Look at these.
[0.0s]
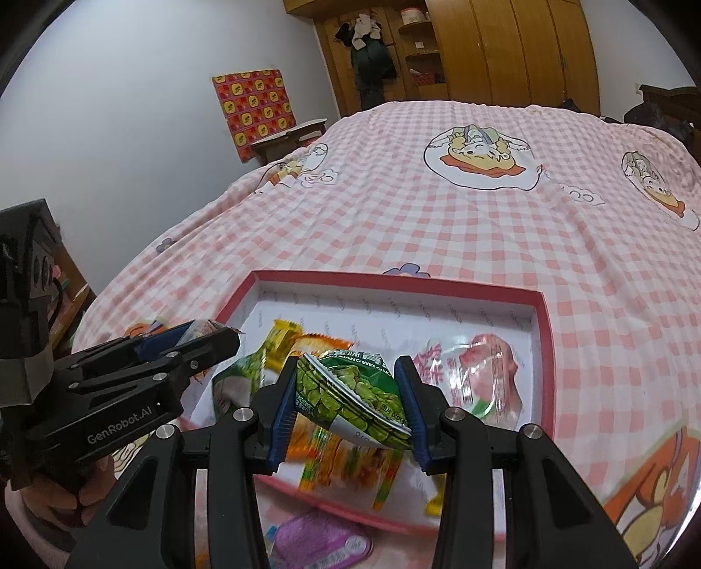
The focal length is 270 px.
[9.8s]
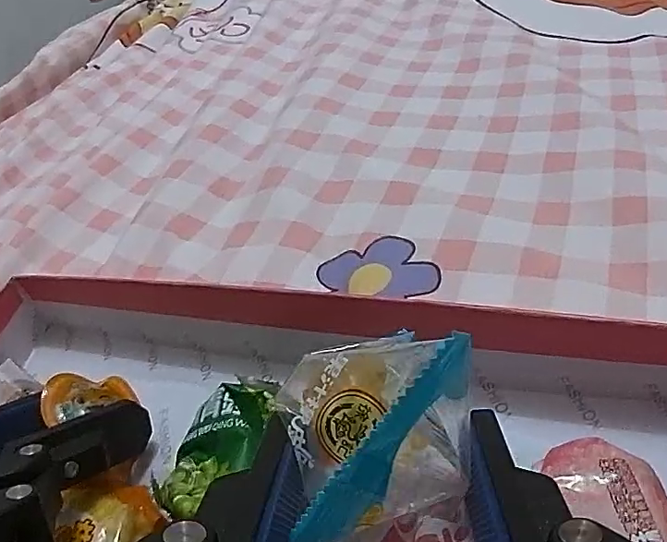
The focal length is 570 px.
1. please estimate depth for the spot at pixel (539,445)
~14.4 cm
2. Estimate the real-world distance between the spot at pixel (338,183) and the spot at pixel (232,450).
~16.6 cm
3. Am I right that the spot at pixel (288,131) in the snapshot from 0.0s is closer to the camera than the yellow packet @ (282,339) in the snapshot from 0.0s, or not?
nope
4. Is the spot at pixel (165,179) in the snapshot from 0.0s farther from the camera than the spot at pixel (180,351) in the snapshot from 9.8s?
yep
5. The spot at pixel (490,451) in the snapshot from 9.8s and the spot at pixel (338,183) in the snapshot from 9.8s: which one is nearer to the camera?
the spot at pixel (490,451) in the snapshot from 9.8s
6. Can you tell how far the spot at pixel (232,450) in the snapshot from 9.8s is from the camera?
~13.6 cm
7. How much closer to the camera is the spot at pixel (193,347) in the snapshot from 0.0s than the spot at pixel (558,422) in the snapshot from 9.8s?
2.1 cm
